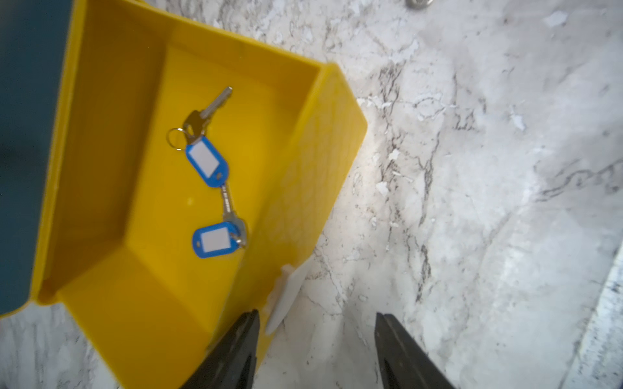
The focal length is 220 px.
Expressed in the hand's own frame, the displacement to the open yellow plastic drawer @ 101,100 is 16 cm to the left, 8 cm up and 11 cm forward.
